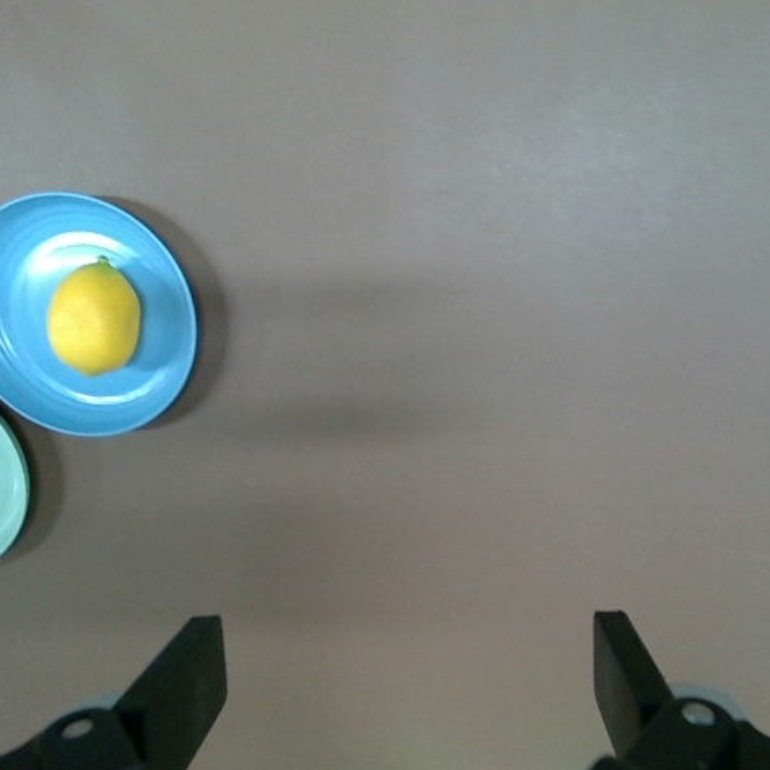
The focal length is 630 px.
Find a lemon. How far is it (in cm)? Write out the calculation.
Position in the image: (93, 319)
Edge pixels: (58, 357), (131, 285)
Apparent span = √((131 − 58)² + (357 − 285)²) = 103 px
Real span ≈ 7.6 cm
Distance = focal length × real span / apparent span = 630 × 7.6 / 103 = 46.5 cm
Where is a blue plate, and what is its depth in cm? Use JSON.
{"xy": [164, 333], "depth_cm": 51.7}
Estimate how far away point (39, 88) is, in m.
0.481
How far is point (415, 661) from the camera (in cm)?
59.9
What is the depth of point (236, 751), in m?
0.634
